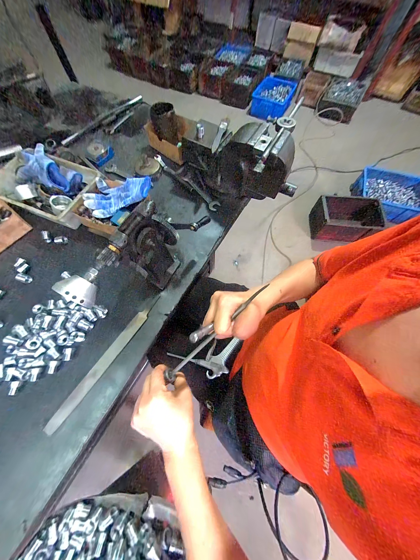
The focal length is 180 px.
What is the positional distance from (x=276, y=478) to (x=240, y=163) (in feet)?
2.19

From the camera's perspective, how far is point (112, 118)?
762 millimetres

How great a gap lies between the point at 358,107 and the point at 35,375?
3094mm

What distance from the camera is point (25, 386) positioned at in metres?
0.34

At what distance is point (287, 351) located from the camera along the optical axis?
30.1 centimetres

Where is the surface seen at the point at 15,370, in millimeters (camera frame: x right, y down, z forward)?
(-370, 172, 349)

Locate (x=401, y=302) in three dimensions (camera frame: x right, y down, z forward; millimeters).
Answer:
(181, 21, 173)

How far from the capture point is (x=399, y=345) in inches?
6.55

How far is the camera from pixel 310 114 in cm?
175.4

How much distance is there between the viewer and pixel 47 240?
482 mm

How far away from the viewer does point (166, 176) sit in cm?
57.4

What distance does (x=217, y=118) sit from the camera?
2.651 ft

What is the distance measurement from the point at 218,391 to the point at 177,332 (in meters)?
0.17

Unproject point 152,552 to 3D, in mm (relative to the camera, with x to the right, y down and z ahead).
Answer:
(-87, 413, 278)

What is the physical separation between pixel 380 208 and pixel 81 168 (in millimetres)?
1668

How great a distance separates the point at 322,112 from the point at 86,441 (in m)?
2.61

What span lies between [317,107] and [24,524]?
110.84 inches

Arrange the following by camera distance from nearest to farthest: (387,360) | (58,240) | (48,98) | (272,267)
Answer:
1. (387,360)
2. (58,240)
3. (48,98)
4. (272,267)

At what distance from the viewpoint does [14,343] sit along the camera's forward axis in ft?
1.18

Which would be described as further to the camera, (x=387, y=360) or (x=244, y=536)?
(x=244, y=536)

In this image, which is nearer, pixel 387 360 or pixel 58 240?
pixel 387 360

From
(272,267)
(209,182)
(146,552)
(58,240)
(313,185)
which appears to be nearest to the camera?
(146,552)

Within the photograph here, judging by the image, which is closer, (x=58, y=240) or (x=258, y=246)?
(x=58, y=240)
